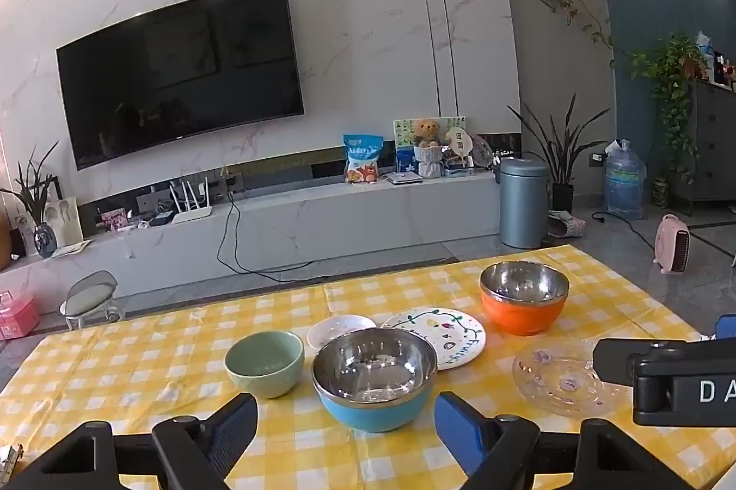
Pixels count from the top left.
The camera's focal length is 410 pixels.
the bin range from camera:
167.1 centimetres
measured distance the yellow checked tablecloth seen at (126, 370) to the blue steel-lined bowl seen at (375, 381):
39.6 centimetres
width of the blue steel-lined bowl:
12.3 centimetres
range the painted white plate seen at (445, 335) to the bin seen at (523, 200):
141.3 centimetres
